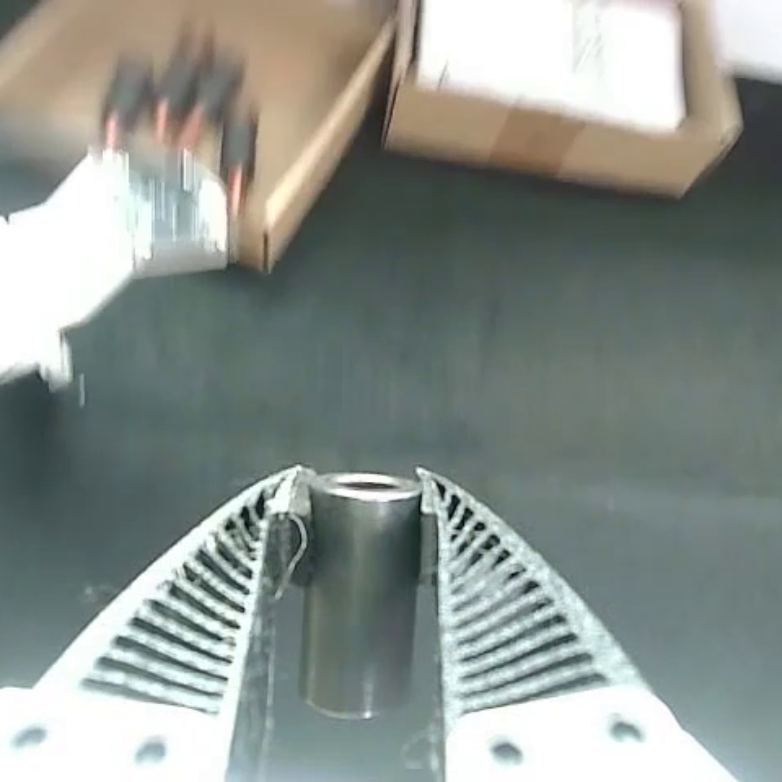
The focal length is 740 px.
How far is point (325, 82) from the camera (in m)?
0.442
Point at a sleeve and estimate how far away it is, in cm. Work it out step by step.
Position in the image: (365, 605)
Endpoints: (305, 593), (416, 598)
Size in the image = sqrt((416 - 305)**2 + (598 - 593)**2) = 111 px
Actual size ~ 1.9 cm
Distance from the camera = focal length * actual size / size in the image = 740 * 1.9 / 111 = 12.7 cm
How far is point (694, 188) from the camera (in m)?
0.463
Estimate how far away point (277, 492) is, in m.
0.128
